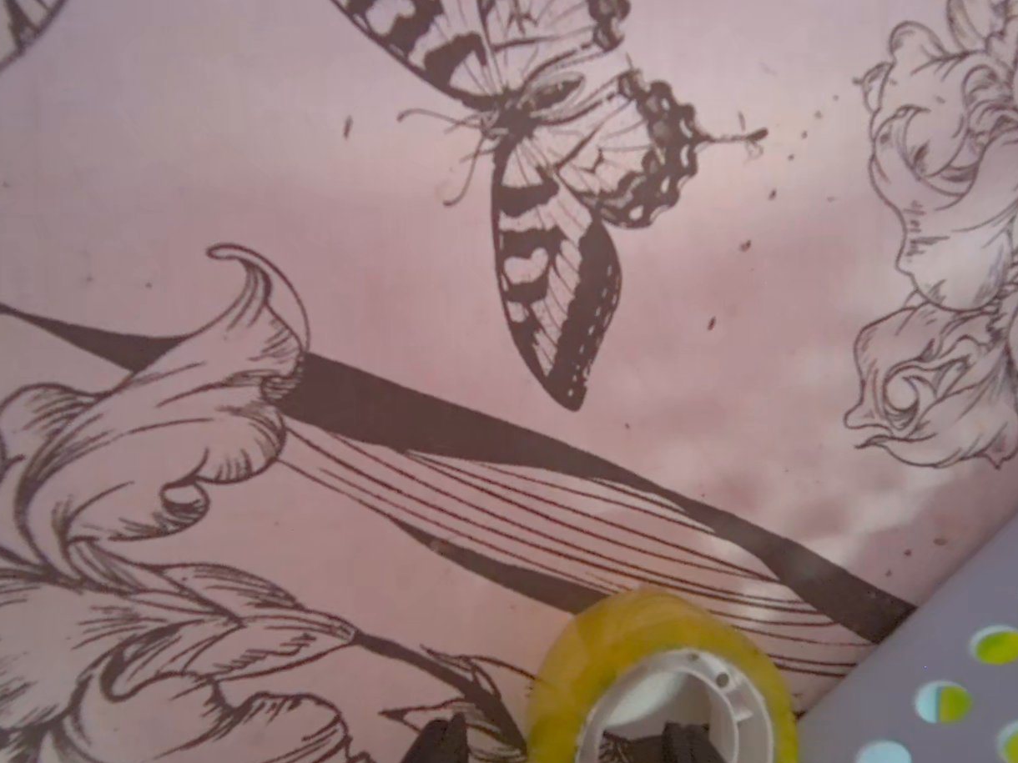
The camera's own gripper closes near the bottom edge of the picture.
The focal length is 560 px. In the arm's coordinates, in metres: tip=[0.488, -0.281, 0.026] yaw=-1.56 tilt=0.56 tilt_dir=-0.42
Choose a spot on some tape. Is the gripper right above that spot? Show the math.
Tape: at (647, 663)
Spot straight below the gripper: (569, 753)
Gap right in the picture ≈ 0.012 m
Gap up in the picture ≈ 0.015 m
Picture right, in the arm's axes = (cos(yaw), sin(yaw)) = (cos(-1.56), sin(-1.56)) = (0.011, -1.000)
Picture up, in the arm's axes = (-sin(yaw), cos(yaw)) = (1.000, 0.011)
Move = gap right · picture right + gap up · picture up = 0.012 · (0.011, -1.000) + 0.015 · (1.000, 0.011) = (0.015, -0.012) m
Goal = tip + move = (0.488, -0.281) + (0.015, -0.012) = (0.503, -0.293) m
Length of the move = √(0.015² + (-0.012)²) = 0.019 m
Lined up (within 0.02 m)? 0.019 < 0.02, so yes
